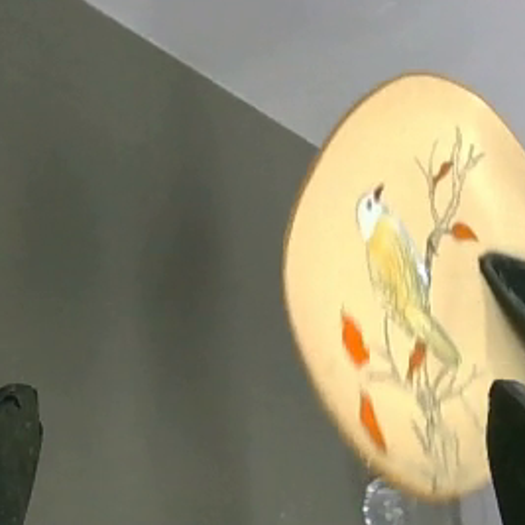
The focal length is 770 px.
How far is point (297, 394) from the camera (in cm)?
68.7
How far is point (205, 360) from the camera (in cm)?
59.8
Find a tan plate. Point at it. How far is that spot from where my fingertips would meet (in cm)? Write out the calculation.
Where the fingertips would meet: pixel (258, 401), depth ≈ 14.9 cm
Tan plate: pixel (421, 183), depth ≈ 38.0 cm
Forward = object depth - fingertip depth = 38.0 - 14.9 = 23.1 cm
Right of the fingertips ≈ 8.2 cm
Down from the fingertips ≈ -7.8 cm
Straight-line distance = √(forward² + right² + down²) = √(23.1² + 8.2² + (-7.8)²) = 25.7 cm
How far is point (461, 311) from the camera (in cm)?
38.9
